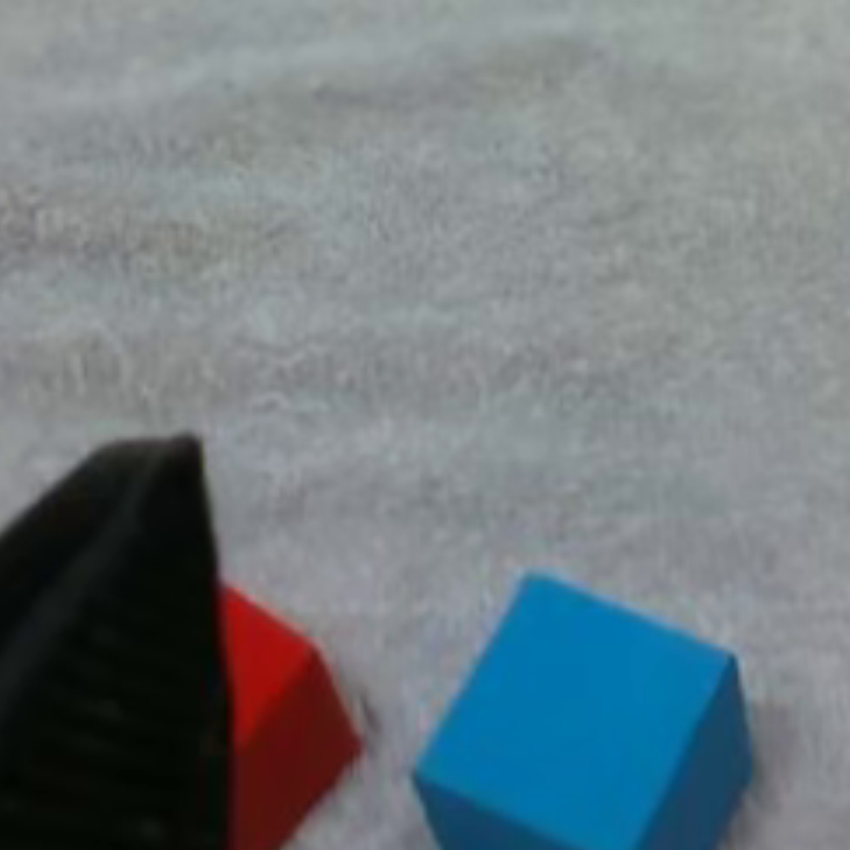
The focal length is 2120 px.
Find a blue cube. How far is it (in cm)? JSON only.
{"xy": [578, 781], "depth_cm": 32.8}
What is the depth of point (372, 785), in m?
0.37
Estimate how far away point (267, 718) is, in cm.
34.2
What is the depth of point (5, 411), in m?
0.43
